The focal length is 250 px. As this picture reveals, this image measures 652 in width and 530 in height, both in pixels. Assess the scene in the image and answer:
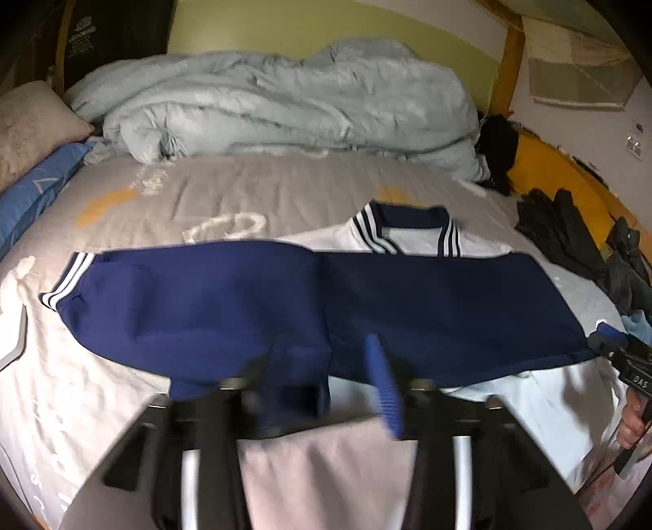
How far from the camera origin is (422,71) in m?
0.466

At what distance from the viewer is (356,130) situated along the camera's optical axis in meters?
0.522

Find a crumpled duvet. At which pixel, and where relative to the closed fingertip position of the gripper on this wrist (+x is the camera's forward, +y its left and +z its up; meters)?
[285, 102], offset (0.339, 0.087, 0.420)

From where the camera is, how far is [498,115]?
68.8 cm

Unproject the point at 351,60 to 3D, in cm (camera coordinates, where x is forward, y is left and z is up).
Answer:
(50.4, -7.4, 58.4)

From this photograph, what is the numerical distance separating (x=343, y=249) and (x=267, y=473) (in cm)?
25.8

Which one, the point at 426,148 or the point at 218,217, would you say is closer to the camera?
the point at 218,217

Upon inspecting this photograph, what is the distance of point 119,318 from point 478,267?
0.420 meters

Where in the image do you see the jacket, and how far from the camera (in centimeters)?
(416, 241), 34.6 centimeters

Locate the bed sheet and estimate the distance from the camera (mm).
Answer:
(204,196), 380 mm

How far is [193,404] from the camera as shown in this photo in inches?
2.63

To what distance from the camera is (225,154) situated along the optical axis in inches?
19.43

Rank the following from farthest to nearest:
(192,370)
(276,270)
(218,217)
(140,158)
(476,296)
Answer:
(140,158) → (218,217) → (476,296) → (276,270) → (192,370)

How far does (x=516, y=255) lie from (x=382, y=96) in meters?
0.517

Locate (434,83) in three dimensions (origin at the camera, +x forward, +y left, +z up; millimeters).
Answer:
(480, -295, 506)

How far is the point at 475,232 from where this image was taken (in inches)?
15.99

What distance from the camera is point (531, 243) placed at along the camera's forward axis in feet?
1.361

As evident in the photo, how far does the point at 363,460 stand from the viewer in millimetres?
126

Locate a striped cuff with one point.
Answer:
[67, 281]

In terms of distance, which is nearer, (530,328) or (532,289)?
(530,328)

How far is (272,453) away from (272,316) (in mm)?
101
